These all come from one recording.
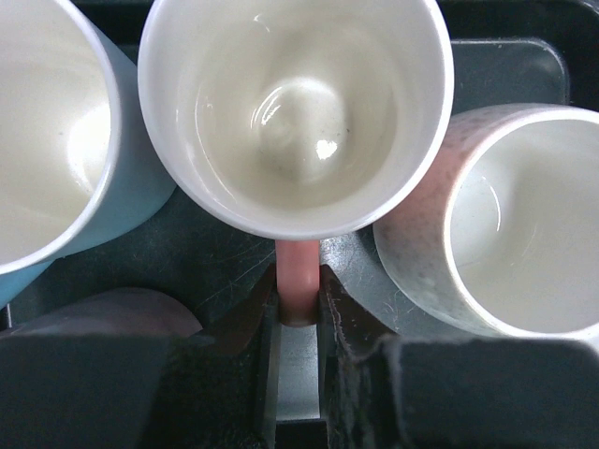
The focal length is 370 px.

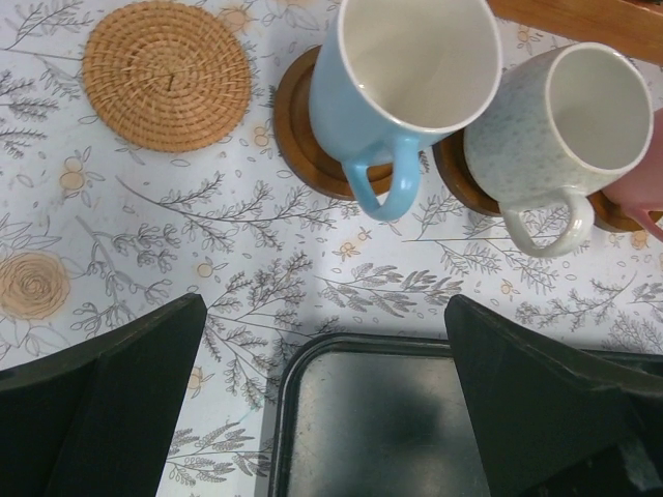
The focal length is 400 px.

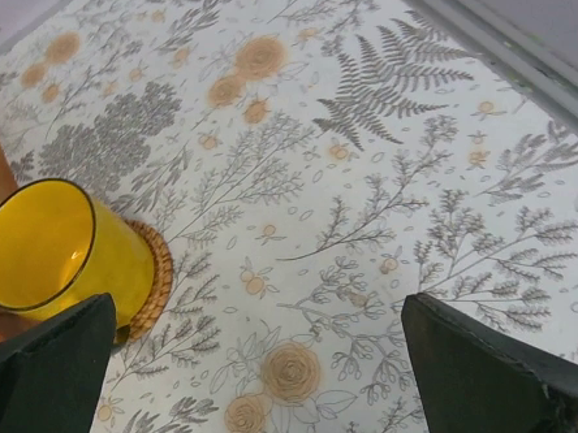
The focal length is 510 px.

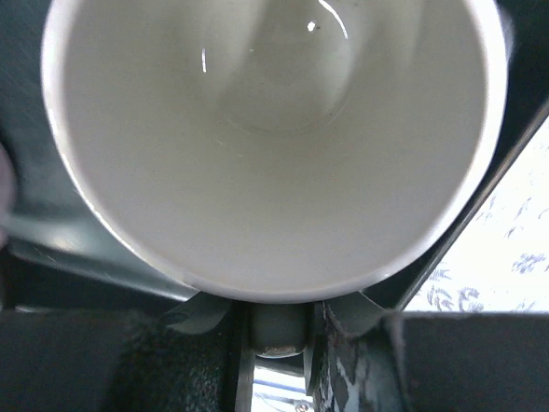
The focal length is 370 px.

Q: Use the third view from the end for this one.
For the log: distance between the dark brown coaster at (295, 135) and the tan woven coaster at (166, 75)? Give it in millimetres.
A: Taking depth into account, the dark brown coaster at (295, 135) and the tan woven coaster at (166, 75) are 87 mm apart.
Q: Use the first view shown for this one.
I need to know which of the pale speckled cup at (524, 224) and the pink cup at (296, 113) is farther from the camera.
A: Of the pale speckled cup at (524, 224) and the pink cup at (296, 113), the one sitting further away is the pale speckled cup.
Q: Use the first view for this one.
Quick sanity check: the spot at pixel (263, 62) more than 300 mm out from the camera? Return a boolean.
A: false
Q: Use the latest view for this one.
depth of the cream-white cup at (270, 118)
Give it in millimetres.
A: Seen from the camera, the cream-white cup at (270, 118) lies at a depth of 154 mm.
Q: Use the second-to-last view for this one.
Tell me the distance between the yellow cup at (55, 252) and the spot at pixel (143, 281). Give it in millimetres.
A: The distance from the yellow cup at (55, 252) to the spot at pixel (143, 281) is 78 mm.
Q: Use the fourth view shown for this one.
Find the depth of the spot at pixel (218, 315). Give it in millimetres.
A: In camera coordinates, the spot at pixel (218, 315) has a depth of 77 mm.
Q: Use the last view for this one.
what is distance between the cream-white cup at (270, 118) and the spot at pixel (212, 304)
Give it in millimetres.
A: The distance of the cream-white cup at (270, 118) from the spot at pixel (212, 304) is about 92 mm.
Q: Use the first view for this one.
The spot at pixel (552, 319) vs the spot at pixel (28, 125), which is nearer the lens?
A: The nearer to the camera, of the spot at pixel (552, 319) and the spot at pixel (28, 125), is the spot at pixel (552, 319).
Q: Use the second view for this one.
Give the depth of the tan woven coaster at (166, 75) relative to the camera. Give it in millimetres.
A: The depth of the tan woven coaster at (166, 75) is 248 mm.
